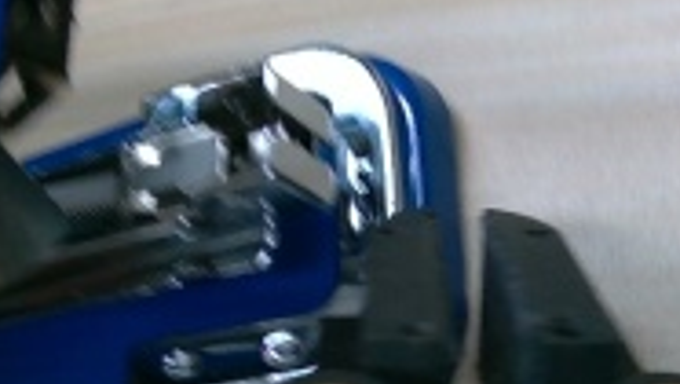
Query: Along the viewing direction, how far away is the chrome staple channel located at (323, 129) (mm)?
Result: 114 millimeters
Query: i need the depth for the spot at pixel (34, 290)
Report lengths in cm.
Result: 13.1 centimeters
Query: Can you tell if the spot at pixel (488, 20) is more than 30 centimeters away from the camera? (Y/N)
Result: N
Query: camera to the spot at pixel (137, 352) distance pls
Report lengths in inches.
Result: 4.8 inches
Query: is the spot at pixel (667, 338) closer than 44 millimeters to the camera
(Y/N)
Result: N
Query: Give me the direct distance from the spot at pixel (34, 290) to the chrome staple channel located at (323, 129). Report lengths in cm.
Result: 5.6 centimeters
